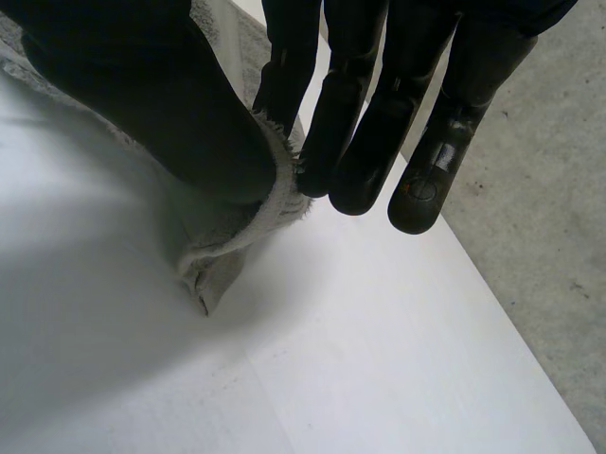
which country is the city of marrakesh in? morocco
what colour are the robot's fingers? the fingers are black.
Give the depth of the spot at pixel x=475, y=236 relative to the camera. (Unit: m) about 0.62 m
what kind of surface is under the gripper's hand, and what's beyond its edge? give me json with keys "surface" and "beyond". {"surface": "smooth white tabletop or board", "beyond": "speckled grey floor"}
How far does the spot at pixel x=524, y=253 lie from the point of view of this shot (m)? about 0.58 m
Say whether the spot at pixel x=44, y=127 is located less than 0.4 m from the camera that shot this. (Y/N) Y
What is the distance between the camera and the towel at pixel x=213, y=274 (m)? about 0.18 m
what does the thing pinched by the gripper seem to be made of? it looks like a soft, fuzzy fabric, a bit like terry cloth.
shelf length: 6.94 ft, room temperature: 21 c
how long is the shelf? the shelf is 6.94 ft long.
